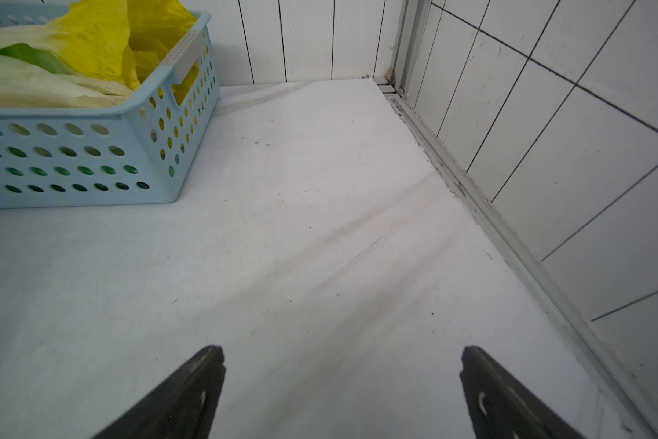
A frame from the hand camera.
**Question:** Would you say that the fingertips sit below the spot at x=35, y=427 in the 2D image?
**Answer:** no

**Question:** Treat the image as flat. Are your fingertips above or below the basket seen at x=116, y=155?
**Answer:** below

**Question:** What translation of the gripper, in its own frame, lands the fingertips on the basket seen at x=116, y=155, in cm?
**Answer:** 15.9 cm left / 4.8 cm up / 10.7 cm forward

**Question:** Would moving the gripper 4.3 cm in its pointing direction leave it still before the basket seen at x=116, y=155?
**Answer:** yes

